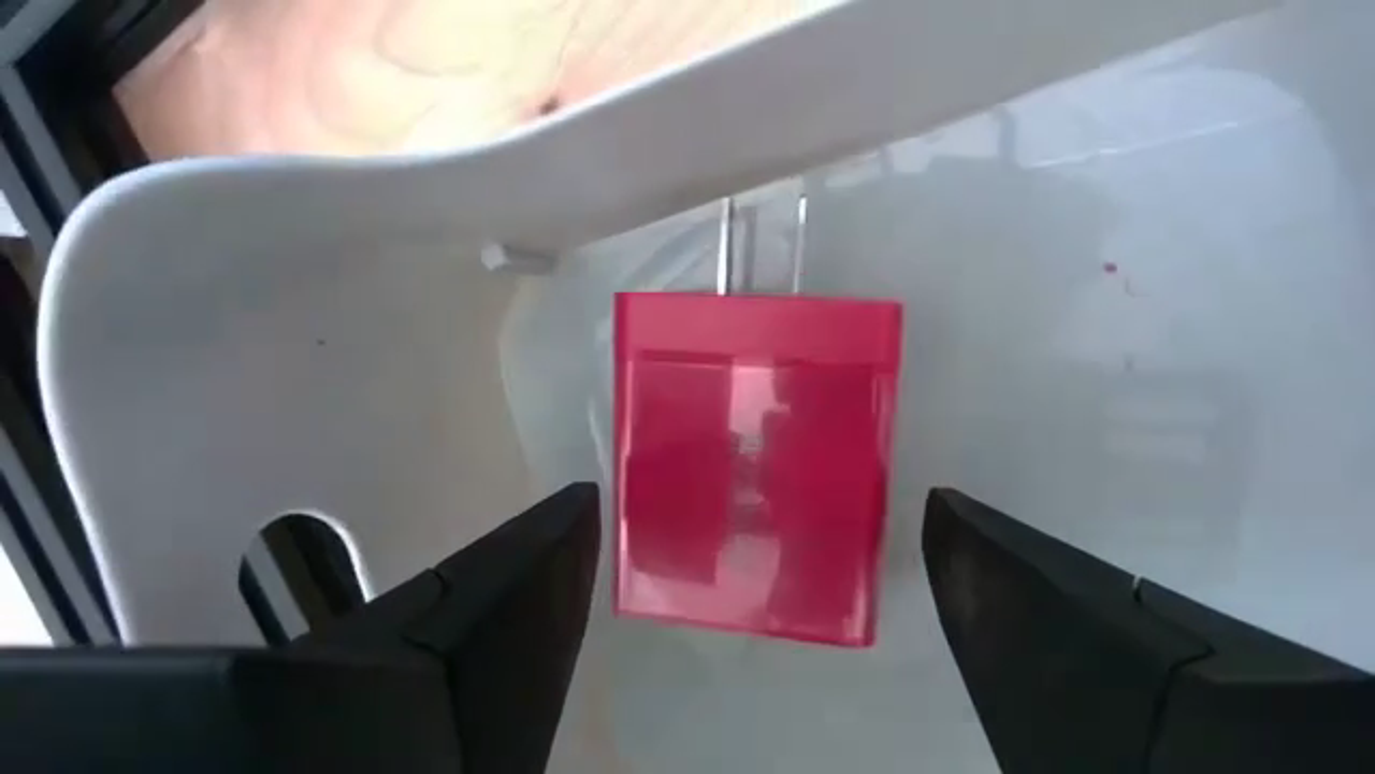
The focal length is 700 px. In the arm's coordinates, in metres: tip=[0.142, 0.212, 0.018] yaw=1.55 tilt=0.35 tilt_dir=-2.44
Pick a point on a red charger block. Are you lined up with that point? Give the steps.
Red charger block: pixel (753, 461)
Where the gripper would land: (758, 515)
Offset right in the image ≈ 0.000 m
Offset up in the image ≈ 0.009 m
Image right, in the arm's axes = (cos(yaw), sin(yaw)) = (cos(1.55), sin(1.55)) = (0.021, 1.000)
Image up, in the arm's axes = (-sin(yaw), cos(yaw)) = (-1.000, 0.021)
Move = offset right × image right + offset up × image up = 0.000 × (0.021, 1.000) + 0.009 × (-1.000, 0.021) = (-0.009, 0.000) m
Target = tip + move = (0.142, 0.212) + (-0.009, 0.000) = (0.133, 0.212) m
Length of the move = √((-0.009)² + 0.000²) = 0.009 m
Lined up (within 0.02 m)? 0.009 < 0.02, so yes
